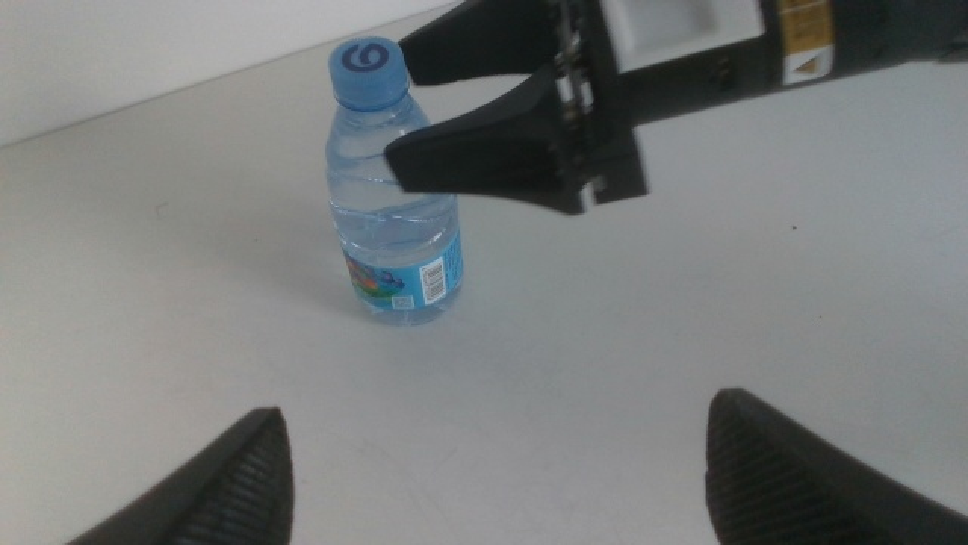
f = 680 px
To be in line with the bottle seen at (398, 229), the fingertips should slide 4.4 cm left.
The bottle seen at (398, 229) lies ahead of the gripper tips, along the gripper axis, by 20.8 cm.
